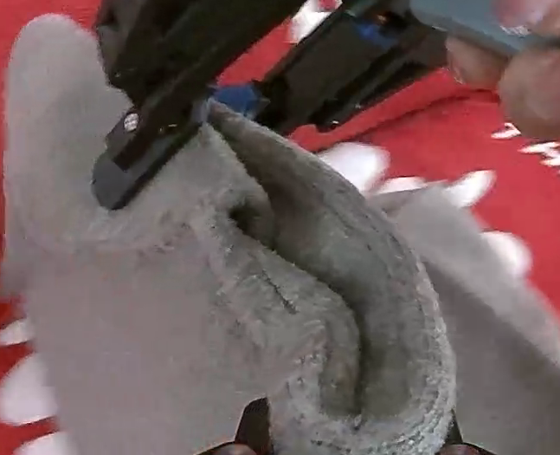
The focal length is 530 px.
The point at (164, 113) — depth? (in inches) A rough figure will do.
~5 in
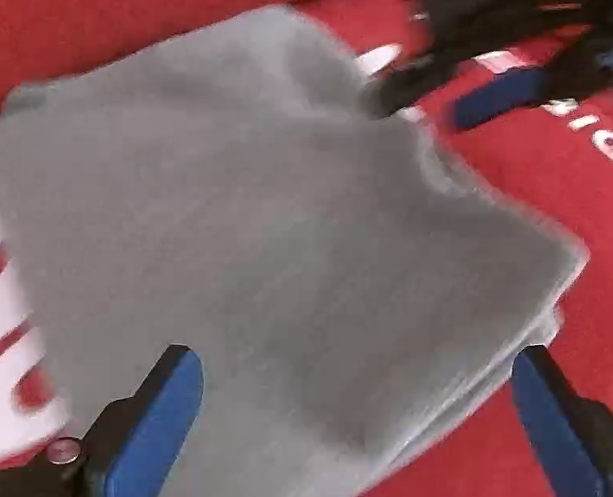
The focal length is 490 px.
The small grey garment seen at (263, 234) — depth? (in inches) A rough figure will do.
~9 in
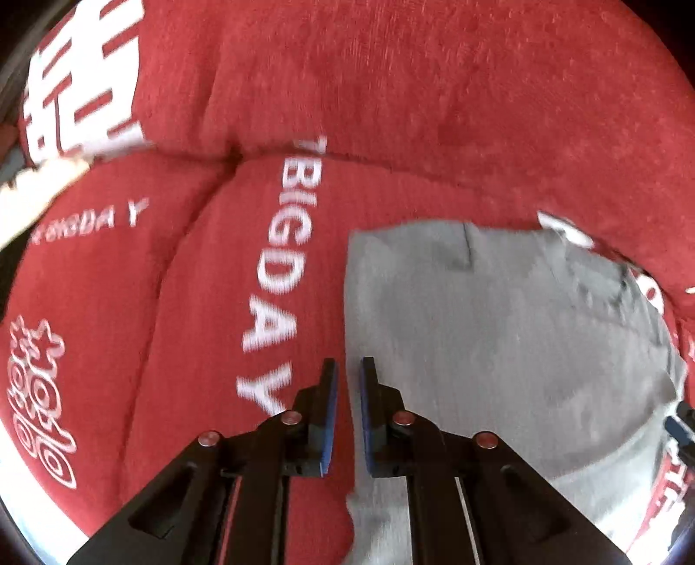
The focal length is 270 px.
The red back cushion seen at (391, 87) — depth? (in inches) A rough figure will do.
~5 in
